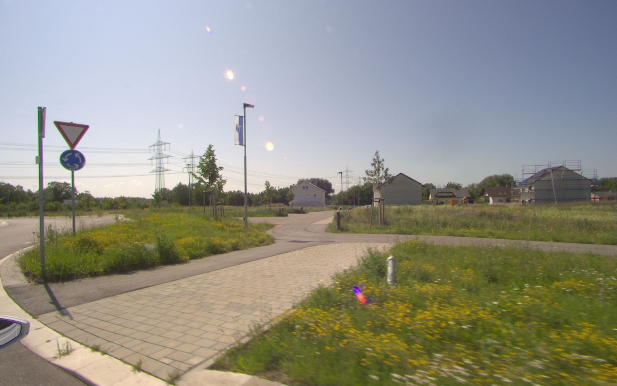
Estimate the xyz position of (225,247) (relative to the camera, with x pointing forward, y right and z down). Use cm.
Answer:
(1027, -272, 151)

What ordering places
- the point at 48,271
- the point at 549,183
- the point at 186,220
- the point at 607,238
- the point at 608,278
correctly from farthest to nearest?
the point at 549,183 > the point at 186,220 > the point at 607,238 > the point at 608,278 > the point at 48,271

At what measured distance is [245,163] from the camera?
16.5m

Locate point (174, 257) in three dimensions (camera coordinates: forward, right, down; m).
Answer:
(8.28, -3.54, 1.49)

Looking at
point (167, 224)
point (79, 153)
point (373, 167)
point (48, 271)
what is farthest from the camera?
point (373, 167)

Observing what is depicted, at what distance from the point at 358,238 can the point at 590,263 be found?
7771 mm

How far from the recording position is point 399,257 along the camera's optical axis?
7809 millimetres

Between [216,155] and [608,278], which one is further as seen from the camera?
[216,155]

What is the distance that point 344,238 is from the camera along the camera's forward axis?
552 inches

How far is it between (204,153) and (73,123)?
9.15 m

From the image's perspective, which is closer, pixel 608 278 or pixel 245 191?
pixel 608 278

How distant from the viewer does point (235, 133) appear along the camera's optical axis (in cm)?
1625

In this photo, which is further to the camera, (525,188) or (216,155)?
(525,188)

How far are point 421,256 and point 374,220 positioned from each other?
46.4 ft

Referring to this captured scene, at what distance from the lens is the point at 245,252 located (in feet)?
32.9

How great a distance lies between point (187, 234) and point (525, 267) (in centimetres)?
1034

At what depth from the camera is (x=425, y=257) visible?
8.61m

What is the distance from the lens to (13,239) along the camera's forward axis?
38.2 feet

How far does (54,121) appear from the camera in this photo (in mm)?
8918

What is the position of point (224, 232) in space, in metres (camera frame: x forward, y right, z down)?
(14.28, -3.81, 1.47)

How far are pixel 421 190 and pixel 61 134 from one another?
77112 mm

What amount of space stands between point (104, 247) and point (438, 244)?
32.8 ft

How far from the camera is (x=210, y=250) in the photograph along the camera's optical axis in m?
9.64
